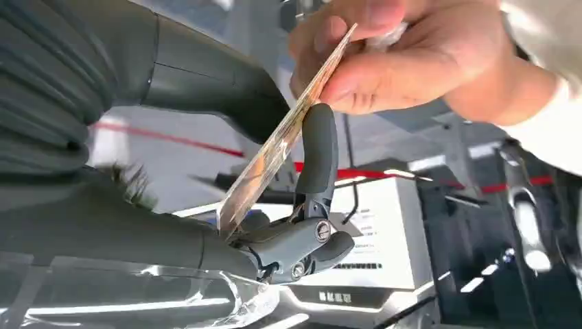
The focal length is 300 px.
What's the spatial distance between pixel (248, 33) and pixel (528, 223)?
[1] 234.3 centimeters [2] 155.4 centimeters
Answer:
2
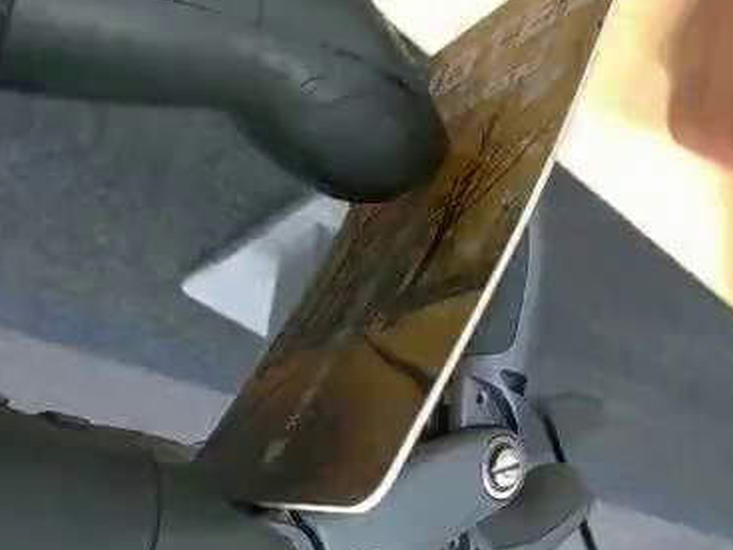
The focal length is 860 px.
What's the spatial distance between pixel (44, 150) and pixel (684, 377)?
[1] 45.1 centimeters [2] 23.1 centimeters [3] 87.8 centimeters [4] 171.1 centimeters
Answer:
4
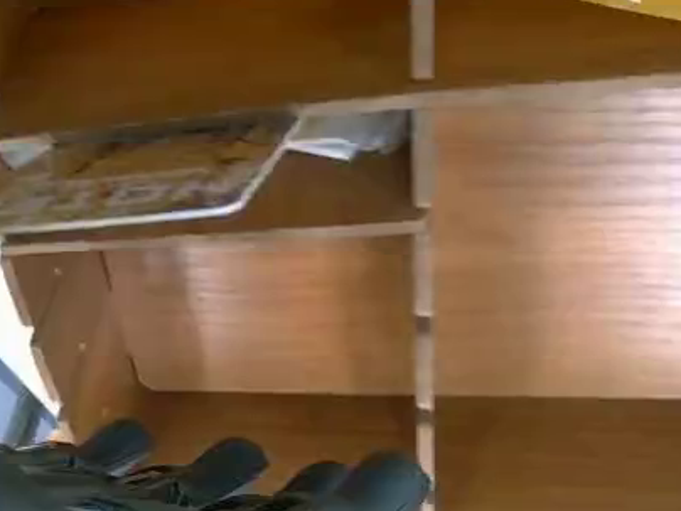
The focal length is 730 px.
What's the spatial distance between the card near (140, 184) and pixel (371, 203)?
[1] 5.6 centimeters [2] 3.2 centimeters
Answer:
1
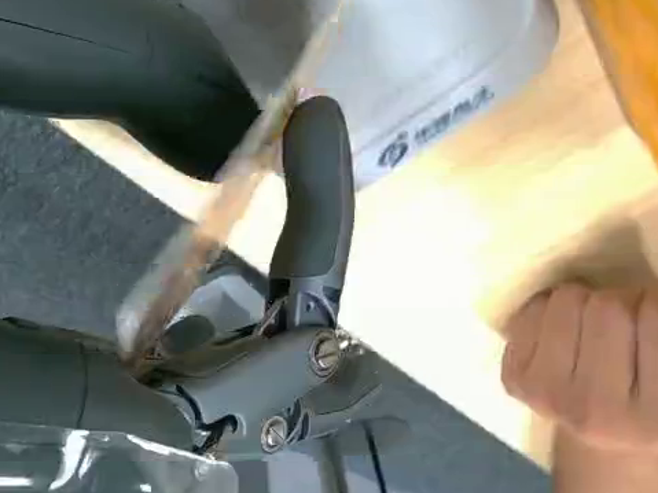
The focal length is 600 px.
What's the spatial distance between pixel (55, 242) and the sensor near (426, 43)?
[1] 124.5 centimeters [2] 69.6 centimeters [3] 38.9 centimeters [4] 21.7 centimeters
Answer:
1
